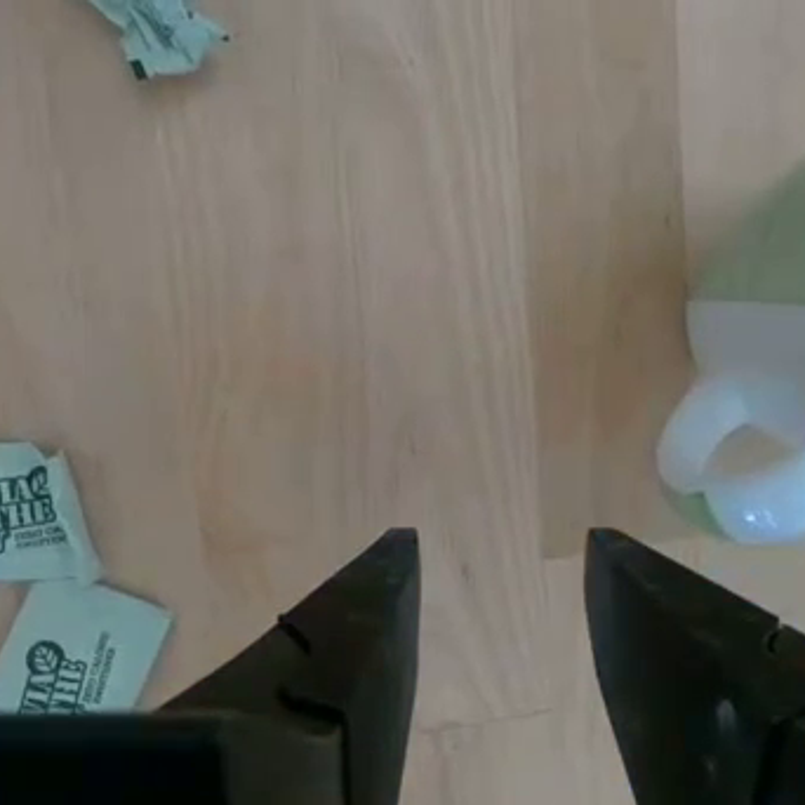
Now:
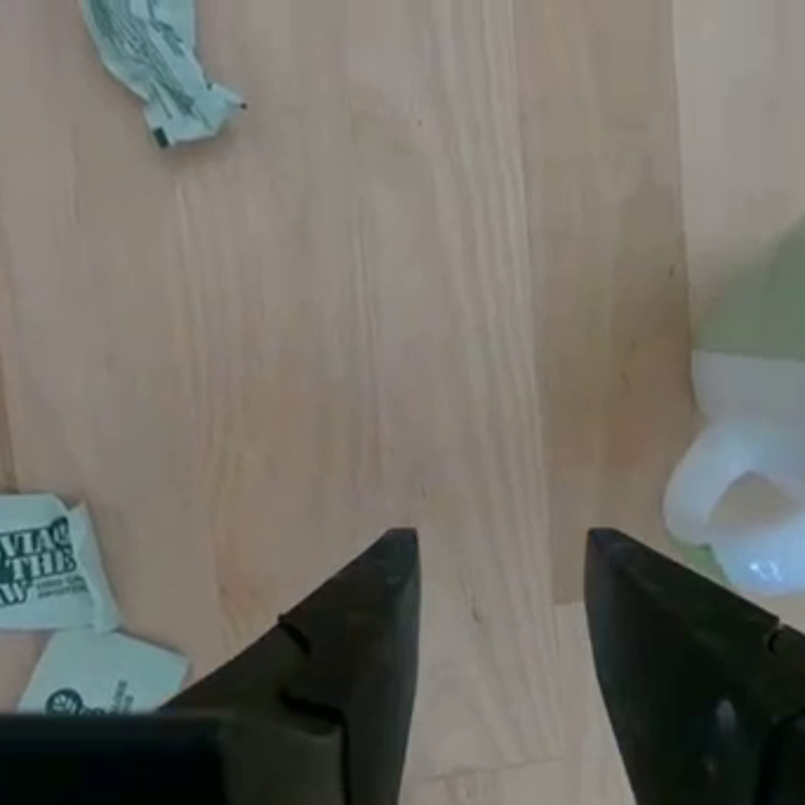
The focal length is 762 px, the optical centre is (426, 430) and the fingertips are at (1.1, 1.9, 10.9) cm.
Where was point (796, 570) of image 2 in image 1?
[791, 519]
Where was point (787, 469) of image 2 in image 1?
[783, 419]
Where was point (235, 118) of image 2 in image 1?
[217, 50]
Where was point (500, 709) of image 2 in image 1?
[487, 663]
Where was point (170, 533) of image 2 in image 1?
[152, 484]
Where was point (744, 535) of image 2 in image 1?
[739, 484]
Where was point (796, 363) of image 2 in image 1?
[794, 307]
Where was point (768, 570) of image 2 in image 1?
[763, 519]
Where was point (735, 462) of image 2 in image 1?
[730, 413]
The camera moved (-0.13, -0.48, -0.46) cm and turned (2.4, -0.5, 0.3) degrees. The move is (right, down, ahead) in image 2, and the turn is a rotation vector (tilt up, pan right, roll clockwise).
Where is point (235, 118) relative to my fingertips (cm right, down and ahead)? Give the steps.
Match in image 1: (217, 50)
Lens distortion: small
With the camera's turn undone = (217, 50) rotated by (-2.4, 0.5, -0.3) degrees = (226, 91)
Disparity in y = 91 - 118 = -27 px
Pixels from centre = 91 - 430 = -339 px
Depth = (focal length * move down - pixels from centre * move ahead) / disparity = (762 * (-0.48) - (-339) * (-0.46)) / (-27) = (-365.76 - 155.94) / (-27) = -521.7 / (-27) = 19.3 cm
Right of the camera = (x - centre x) * depth / focal length = (235 - 426) * 19.3 / 762 = -4.8 cm
Down from the camera = (y - centre y) * depth / focal length = (118 - 430) * 19.3 / 762 = -7.9 cm
Offset = (right, down, depth) - fingertips = (-4.8, -7.9, 19.3) - (1.1, 1.9, 10.9) = (-5.9, -9.8, 8.4) cm
If I closed now, would that point be between the fingertips? no
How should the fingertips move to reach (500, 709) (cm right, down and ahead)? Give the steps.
Match in image 1: (487, 663)
Lens distortion: small
With the camera's turn undone = (487, 663) rotated by (-2.4, 0.5, -0.3) degrees = (496, 698)
Disparity in y = 698 - 709 = -11 px
Pixels from centre = 698 - 430 = 268 px
Depth = (focal length * move down - pixels from centre * move ahead) / disparity = (762 * (-0.48) - 268 * (-0.46)) / (-11) = (-365.76 - (-123.28)) / (-11) = -242.48 / (-11) = 22.0 cm
Right of the camera = (x - centre x) * depth / focal length = (500 - 426) * 22.0 / 762 = 2.1 cm
Down from the camera = (y - centre y) * depth / focal length = (709 - 430) * 22.0 / 762 = 8.1 cm
Offset = (right, down, depth) - fingertips = (2.1, 8.1, 22.0) - (1.1, 1.9, 10.9) = (1.0, 6.2, 11.1) cm
If I closed now, would that point be between the fingertips? no
